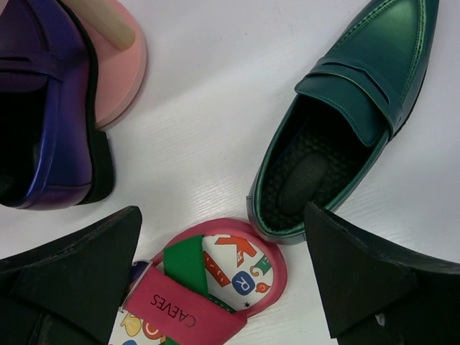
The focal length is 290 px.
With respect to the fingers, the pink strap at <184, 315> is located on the left.
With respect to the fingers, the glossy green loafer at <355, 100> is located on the right.
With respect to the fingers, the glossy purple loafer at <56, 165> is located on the left.
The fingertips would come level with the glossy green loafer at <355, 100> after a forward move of 10.6 cm.
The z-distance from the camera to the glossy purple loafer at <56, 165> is 26.8 cm.
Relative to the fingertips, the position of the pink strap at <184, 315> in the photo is lower.
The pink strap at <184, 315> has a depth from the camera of 24.6 cm.
